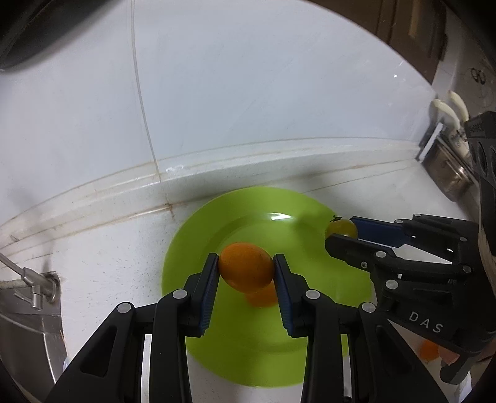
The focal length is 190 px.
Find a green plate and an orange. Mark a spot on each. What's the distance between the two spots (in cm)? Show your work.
Green plate: pixel (245, 346), depth ≈ 13.5 cm
Orange: pixel (245, 266), depth ≈ 9.9 cm
Gap in the image plane ≈ 8.8 cm
Depth gap = 13.5 - 9.9 = 3.6 cm
Straight-line distance = √(gap in the image plane² + depth gap²) = √(8.8² + 3.6²) = 9.5 cm
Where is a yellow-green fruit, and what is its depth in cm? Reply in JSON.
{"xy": [340, 225], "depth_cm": 13.9}
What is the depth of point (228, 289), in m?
0.170
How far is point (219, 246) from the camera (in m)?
0.196
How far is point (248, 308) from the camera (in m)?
0.160
